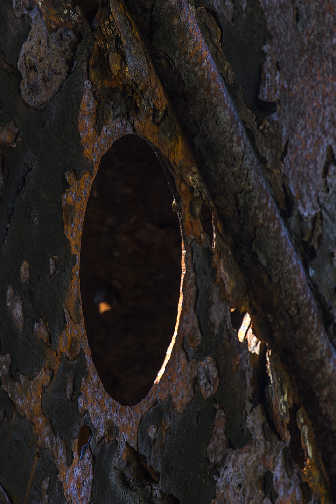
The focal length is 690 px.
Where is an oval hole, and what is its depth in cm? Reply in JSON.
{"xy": [130, 270], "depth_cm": 76.7}
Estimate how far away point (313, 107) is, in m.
0.475
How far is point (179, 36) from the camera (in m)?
0.339
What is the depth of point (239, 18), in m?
0.422
